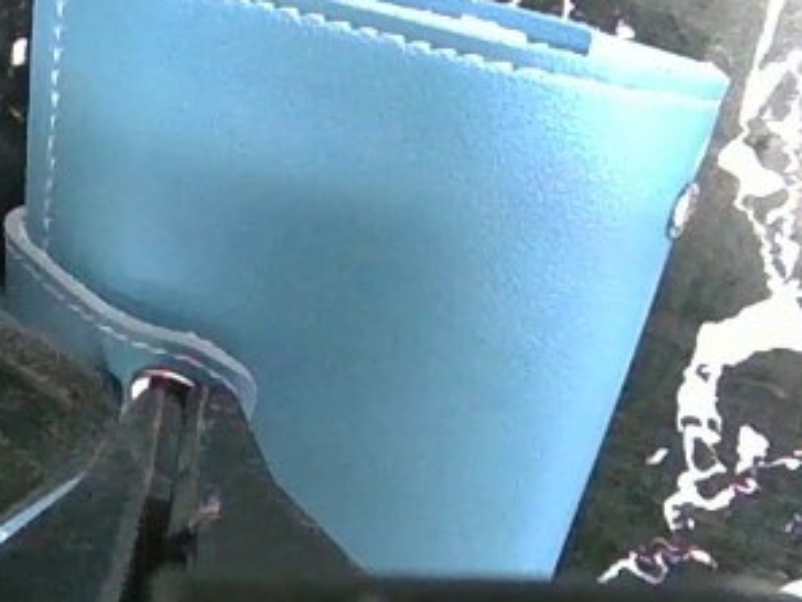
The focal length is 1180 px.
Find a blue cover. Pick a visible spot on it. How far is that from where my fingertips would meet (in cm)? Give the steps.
Where the fingertips would meet: at (183, 415), depth ≈ 14.9 cm
Blue cover: at (365, 163), depth ≈ 13.6 cm
Ahead = object depth - fingertip depth = 13.6 - 14.9 = -1.3 cm
Right of the fingertips ≈ 2.2 cm
Down from the fingertips ≈ -3.1 cm
Total distance = sqrt(ahead^2 + right^2 + down^2) = sqrt((-1.3)^2 + 2.2^2 + (-3.1)^2) = 4.0 cm
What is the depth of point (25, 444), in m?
0.141
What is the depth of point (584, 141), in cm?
12.8
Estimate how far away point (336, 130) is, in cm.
13.6
